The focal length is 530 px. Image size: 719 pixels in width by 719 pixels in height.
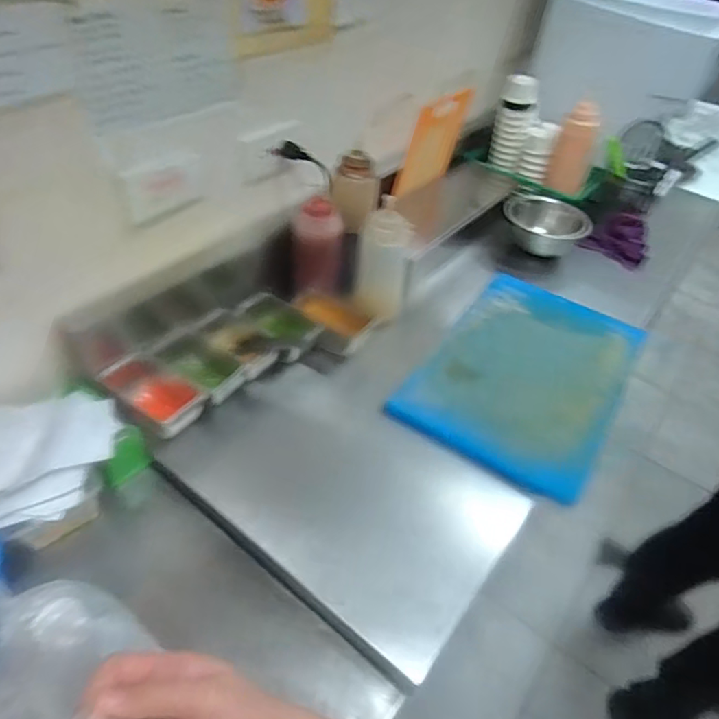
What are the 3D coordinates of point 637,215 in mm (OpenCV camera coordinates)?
(633, -328, 1196)

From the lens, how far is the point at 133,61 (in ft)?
1.974

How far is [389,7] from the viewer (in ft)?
2.827

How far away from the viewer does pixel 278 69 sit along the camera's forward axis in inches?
30.32

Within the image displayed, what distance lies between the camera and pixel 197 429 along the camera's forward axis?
30.13 inches

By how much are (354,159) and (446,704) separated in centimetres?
124.6

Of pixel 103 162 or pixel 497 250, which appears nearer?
pixel 103 162

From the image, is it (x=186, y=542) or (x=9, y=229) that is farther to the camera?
(x=186, y=542)

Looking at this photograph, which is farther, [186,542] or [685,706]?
[685,706]

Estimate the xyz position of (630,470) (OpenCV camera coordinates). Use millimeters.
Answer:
(841, 346, 1631)

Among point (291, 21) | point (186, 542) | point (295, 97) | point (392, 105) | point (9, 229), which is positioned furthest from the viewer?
point (392, 105)

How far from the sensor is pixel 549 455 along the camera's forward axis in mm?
735

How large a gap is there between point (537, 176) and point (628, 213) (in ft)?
0.719

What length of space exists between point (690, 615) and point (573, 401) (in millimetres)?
826

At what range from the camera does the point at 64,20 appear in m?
0.528

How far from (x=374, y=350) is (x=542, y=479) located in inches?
13.46

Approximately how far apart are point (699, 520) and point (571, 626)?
0.468 m

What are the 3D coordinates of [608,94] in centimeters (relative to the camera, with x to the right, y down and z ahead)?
(56.0, -59.7, 118.4)

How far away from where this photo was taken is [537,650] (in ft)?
4.479

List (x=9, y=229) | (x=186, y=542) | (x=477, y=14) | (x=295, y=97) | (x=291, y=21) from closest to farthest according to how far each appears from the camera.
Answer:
(x=9, y=229)
(x=186, y=542)
(x=291, y=21)
(x=295, y=97)
(x=477, y=14)

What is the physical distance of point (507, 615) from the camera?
139.8cm

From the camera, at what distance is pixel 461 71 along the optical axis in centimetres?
116.8

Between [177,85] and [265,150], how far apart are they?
0.185 meters
